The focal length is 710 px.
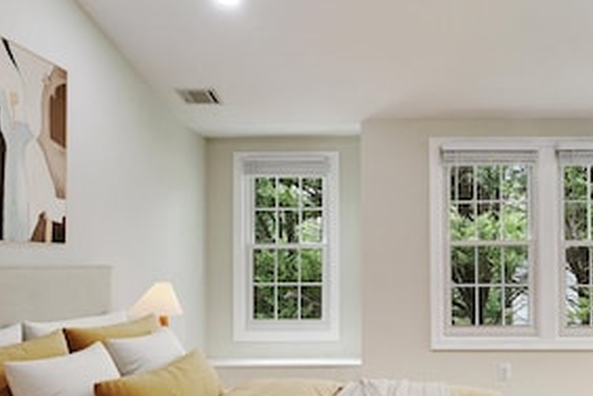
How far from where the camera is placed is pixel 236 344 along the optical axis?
6.05 m

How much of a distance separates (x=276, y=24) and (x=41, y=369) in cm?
264

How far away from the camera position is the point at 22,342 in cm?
288

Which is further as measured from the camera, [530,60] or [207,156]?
[207,156]

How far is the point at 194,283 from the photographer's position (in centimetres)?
586

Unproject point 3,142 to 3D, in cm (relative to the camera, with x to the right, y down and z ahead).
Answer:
(-129, -23, 350)

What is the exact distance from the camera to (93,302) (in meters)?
4.02

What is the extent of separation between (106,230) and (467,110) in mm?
2686

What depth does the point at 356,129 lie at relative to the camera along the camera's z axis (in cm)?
582

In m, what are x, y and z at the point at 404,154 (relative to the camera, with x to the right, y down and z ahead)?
(0.85, -0.33, 5.46)

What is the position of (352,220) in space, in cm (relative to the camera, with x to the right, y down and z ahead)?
(49, 19, 600)

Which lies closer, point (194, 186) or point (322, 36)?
point (322, 36)

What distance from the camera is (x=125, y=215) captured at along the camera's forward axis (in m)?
4.66

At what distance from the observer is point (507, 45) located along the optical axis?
4407 mm

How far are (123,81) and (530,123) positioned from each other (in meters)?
2.92

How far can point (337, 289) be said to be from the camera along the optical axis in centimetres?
596

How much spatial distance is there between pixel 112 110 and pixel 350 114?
1762 mm

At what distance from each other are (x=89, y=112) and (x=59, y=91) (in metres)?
0.34

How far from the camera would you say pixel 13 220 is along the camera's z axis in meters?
3.52

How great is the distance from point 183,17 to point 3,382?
8.45 feet

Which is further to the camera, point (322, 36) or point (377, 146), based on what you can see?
point (377, 146)
